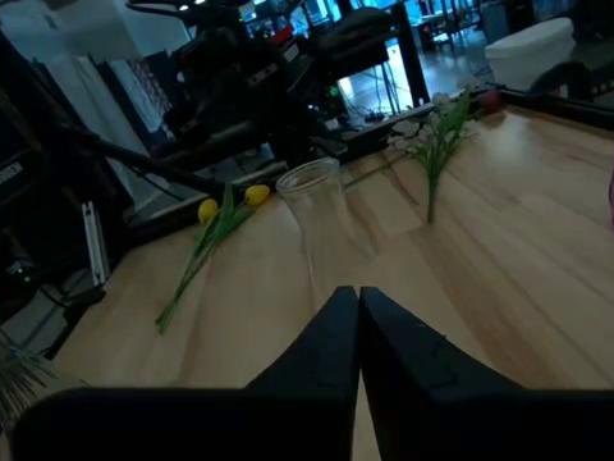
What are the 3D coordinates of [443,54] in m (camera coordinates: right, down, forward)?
(1.651, -2.128, 4.959)

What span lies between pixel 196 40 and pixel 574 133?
491 mm

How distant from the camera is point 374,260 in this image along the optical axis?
1.402 ft

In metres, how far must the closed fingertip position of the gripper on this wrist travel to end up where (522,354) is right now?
0.210

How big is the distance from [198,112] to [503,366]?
425 millimetres

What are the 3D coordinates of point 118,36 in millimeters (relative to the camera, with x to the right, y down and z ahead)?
(-2088, -2149, 4649)

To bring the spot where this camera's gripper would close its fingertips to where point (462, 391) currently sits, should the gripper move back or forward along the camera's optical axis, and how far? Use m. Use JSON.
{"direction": "back", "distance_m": 0.053}

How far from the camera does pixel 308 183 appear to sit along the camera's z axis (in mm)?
424

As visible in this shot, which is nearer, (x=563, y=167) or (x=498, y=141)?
(x=563, y=167)

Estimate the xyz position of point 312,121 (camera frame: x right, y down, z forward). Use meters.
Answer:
(0.011, -0.193, 0.733)

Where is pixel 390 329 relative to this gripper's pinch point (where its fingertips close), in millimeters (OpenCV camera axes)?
(2, 0, -30)

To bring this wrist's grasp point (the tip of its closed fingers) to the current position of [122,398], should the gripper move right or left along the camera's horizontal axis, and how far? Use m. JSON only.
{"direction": "left", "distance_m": 0.030}

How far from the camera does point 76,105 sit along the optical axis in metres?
4.024

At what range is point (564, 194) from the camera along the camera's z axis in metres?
0.399

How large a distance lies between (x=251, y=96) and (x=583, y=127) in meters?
0.425

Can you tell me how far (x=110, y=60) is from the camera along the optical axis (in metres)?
4.707

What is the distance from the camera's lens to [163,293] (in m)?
0.553

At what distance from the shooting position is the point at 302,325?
0.379m

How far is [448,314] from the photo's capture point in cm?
32.1

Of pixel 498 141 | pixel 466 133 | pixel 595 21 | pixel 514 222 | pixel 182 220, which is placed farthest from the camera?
pixel 595 21

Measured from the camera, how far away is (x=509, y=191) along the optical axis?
1.455ft

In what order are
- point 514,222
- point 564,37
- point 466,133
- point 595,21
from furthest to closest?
point 595,21 → point 564,37 → point 466,133 → point 514,222

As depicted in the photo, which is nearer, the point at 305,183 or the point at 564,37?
the point at 305,183

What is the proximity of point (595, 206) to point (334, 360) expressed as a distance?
39.6 cm

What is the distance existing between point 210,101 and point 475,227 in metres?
0.344

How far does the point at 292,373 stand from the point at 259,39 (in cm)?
53.2
